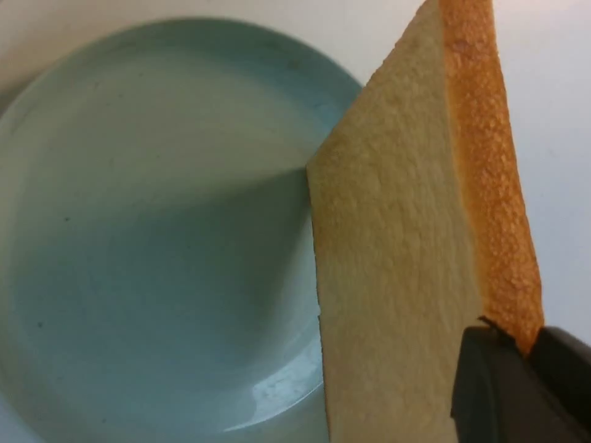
Operator: Find the plate and give the pixel.
Robot: (134, 247)
Operator: Camera distance of the slice near (392, 247)? (in meters) Digits only.
Robot: 0.16
Operator: Estimate how far from the lens the surface at (551, 164) is. (in meters) Digits only.
Robot: 0.32
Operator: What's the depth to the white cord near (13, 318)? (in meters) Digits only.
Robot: white cord not visible
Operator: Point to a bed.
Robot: bed not found
